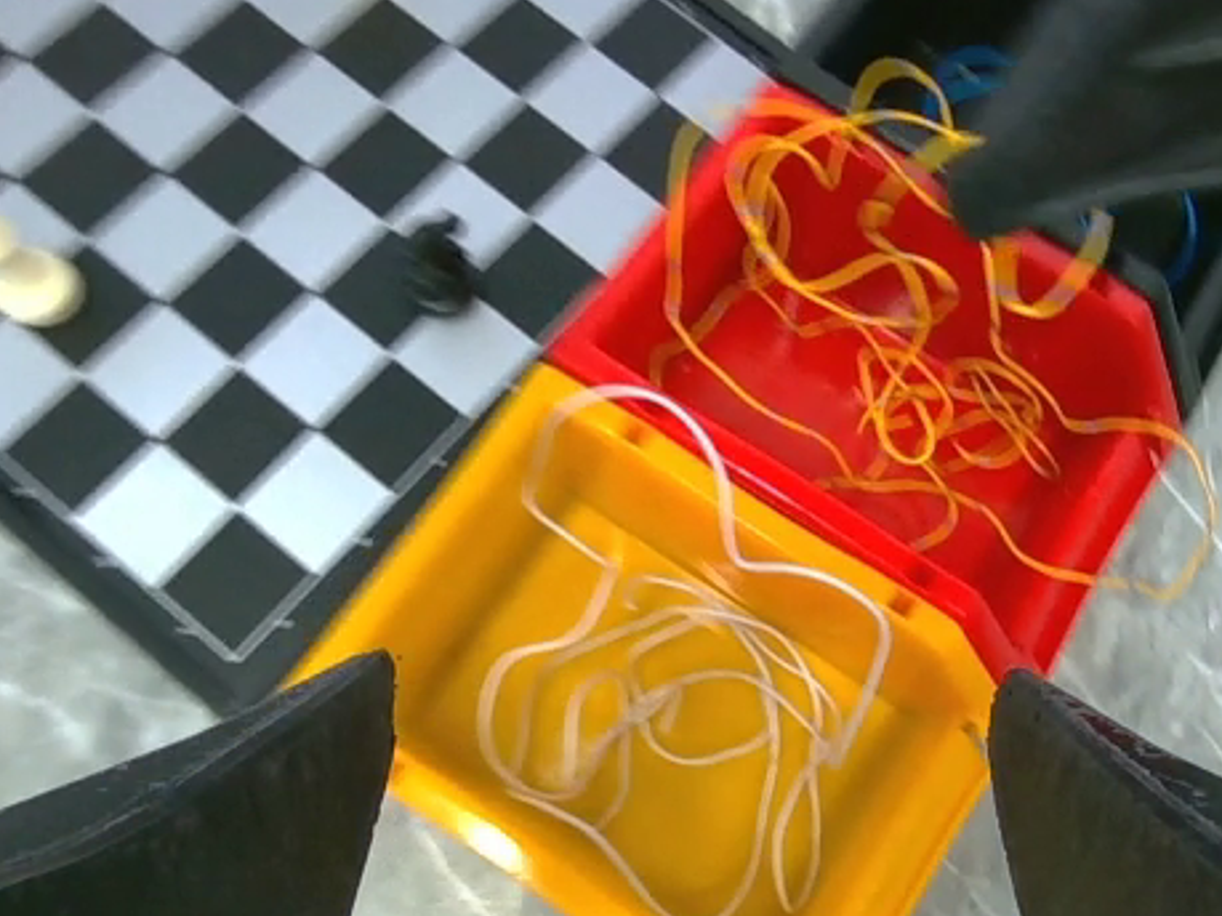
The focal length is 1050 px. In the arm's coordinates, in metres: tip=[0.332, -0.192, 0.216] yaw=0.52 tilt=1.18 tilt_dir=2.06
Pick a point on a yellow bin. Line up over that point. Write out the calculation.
Yellow bin: pixel (477, 584)
Going straight down, the gripper lands at: (671, 799)
Offset right in the image ≈ -0.063 m
Offset up in the image ≈ 0.061 m
Image right, in the arm's axes = (cos(yaw), sin(yaw)) = (cos(0.52), sin(0.52)) = (0.868, 0.497)
Image up, in the arm's axes = (-sin(yaw), cos(yaw)) = (-0.497, 0.868)
Move = offset right × image right + offset up × image up = -0.063 × (0.868, 0.497) + 0.061 × (-0.497, 0.868) = (-0.085, 0.022) m
Target = tip + move = (0.332, -0.192) + (-0.085, 0.022) = (0.247, -0.170) m
Length of the move = √((-0.085)² + 0.022²) = 0.088 m
Lined up before the move (within 0.02 m)? 0.088 ≥ 0.02, so no
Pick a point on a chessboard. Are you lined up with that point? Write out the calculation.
Chessboard: pixel (193, 115)
Going straight down, the gripper lands at: (671, 799)
Offset right in the image ≈ -0.180 m
Offset up in the image ≈ 0.233 m
Image right, in the arm's axes = (cos(yaw), sin(yaw)) = (cos(0.52), sin(0.52)) = (0.868, 0.497)
Image up, in the arm's axes = (-sin(yaw), cos(yaw)) = (-0.497, 0.868)
Move = offset right × image right + offset up × image up = -0.180 × (0.868, 0.497) + 0.233 × (-0.497, 0.868) = (-0.272, 0.113) m
Target = tip + move = (0.332, -0.192) + (-0.272, 0.113) = (0.060, -0.079) m
Length of the move = √((-0.272)² + 0.113²) = 0.295 m
Lined up (within 0.02 m)? 0.295 ≥ 0.02, so no
